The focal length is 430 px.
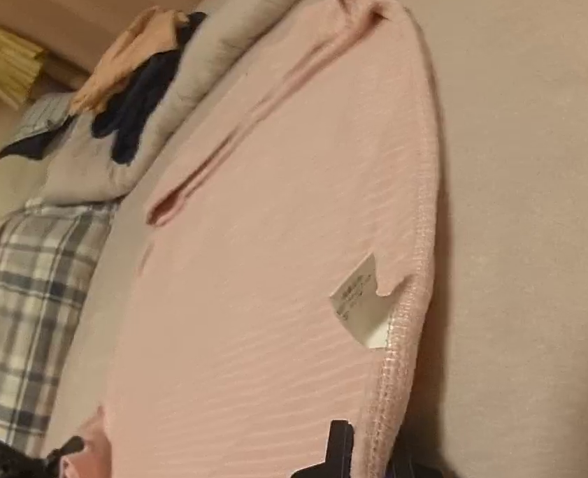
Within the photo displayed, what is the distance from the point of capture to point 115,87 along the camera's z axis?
0.618 meters

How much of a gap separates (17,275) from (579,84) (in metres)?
0.804

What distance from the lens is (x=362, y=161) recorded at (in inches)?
6.76

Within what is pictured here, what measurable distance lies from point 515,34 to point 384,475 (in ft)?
0.519

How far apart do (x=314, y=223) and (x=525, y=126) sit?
0.304ft

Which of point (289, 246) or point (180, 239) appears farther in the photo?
point (180, 239)

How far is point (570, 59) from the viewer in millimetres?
110

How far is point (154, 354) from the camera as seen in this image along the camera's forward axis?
0.865 feet

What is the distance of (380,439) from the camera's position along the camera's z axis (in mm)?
91

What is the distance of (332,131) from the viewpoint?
8.20 inches

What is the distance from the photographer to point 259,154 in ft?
0.897

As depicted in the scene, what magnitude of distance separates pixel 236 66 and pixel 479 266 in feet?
1.634

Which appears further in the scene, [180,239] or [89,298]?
[89,298]

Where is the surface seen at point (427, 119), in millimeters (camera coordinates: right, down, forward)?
(47, -45, 148)

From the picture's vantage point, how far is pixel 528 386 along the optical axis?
0.256 ft

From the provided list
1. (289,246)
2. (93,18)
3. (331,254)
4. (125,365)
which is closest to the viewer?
(331,254)

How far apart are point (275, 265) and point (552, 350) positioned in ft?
0.416

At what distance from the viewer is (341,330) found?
132 millimetres

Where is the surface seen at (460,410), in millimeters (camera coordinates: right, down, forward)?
(39, 40, 90)

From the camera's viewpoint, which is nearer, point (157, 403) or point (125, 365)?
point (157, 403)

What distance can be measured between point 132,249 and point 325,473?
1.452ft

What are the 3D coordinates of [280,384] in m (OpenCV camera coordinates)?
(-0.005, 0.051, 0.146)

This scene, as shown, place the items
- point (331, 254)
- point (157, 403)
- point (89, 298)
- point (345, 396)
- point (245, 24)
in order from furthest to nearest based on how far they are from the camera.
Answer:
point (89, 298) → point (245, 24) → point (157, 403) → point (331, 254) → point (345, 396)
